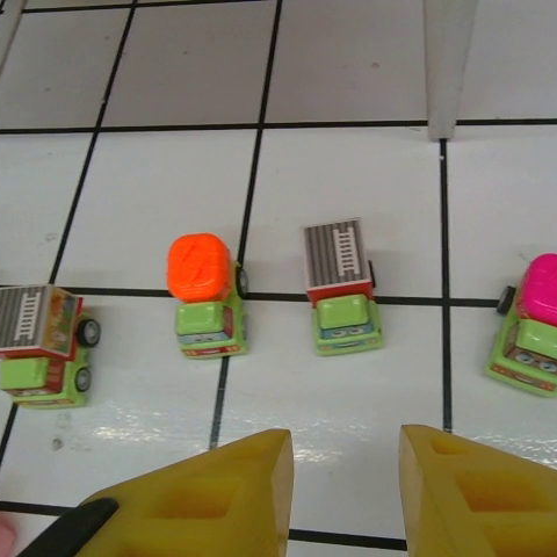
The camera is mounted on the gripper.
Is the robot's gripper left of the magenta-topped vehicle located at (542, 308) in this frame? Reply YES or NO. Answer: YES
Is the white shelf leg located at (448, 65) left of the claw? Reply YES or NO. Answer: NO
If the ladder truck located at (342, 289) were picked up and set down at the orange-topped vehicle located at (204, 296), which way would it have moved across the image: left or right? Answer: Left
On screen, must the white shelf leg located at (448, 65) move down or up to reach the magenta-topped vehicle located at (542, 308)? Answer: Down
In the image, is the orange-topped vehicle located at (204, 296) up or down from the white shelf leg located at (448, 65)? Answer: Down
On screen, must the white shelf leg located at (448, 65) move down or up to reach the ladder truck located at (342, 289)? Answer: Down
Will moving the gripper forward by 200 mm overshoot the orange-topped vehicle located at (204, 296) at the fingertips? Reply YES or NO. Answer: YES
